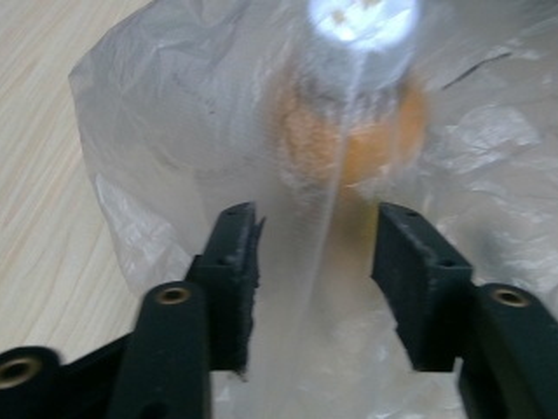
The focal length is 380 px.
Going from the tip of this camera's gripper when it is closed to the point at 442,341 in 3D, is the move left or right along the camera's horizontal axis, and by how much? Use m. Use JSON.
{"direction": "right", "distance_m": 0.021}

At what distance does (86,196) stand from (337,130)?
211 mm

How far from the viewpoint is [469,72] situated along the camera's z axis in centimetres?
21.0

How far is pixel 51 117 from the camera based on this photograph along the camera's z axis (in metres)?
0.298

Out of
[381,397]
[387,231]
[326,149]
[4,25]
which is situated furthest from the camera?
[4,25]

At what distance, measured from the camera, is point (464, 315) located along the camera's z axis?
72 mm

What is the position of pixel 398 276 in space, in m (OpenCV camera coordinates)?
(0.027, 0.015, 0.086)

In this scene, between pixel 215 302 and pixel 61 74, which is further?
pixel 61 74

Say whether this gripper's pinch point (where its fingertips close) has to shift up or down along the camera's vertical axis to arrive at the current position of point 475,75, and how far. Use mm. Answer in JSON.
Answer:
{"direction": "up", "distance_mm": 82}

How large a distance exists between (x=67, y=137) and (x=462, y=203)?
278mm

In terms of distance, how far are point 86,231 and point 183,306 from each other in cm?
22.2

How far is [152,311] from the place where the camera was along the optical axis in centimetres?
6.4

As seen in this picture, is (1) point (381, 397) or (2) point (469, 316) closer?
(2) point (469, 316)

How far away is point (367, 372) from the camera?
0.533ft

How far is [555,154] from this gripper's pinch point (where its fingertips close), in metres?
0.158

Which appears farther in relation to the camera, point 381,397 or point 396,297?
point 381,397

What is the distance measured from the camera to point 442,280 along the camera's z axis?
0.231ft

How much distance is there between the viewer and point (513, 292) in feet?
0.224

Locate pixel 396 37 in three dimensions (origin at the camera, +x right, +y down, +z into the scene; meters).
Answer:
(0.027, -0.039, 0.085)

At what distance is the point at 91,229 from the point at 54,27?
209 mm

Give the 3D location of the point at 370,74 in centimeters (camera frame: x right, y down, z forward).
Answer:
(2.2, -3.3, 9.1)

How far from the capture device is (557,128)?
19.8cm

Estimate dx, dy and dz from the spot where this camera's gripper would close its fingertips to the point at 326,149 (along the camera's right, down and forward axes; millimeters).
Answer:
(5, -28, 18)

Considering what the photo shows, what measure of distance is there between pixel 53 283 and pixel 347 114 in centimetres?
22.3

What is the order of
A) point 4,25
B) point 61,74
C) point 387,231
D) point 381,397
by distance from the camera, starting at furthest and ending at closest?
1. point 4,25
2. point 61,74
3. point 381,397
4. point 387,231

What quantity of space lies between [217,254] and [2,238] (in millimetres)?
253

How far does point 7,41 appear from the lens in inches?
13.24
